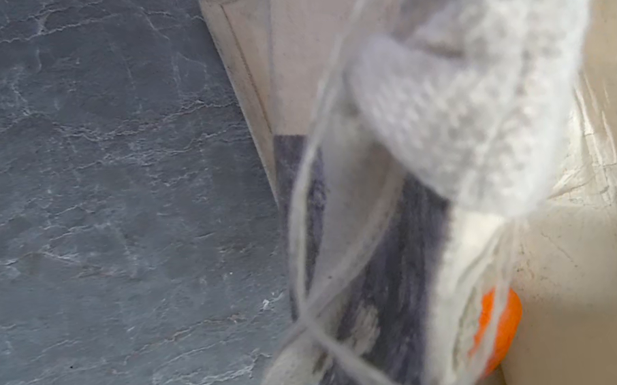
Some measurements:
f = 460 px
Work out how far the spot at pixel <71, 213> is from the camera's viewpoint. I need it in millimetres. 305 millimeters, roughly.
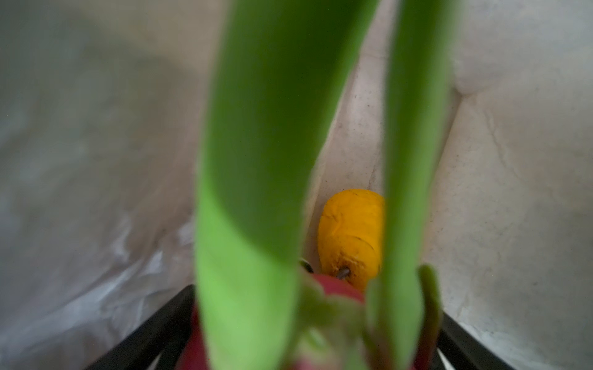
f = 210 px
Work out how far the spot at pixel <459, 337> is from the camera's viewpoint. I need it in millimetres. 65 millimeters, roughly.
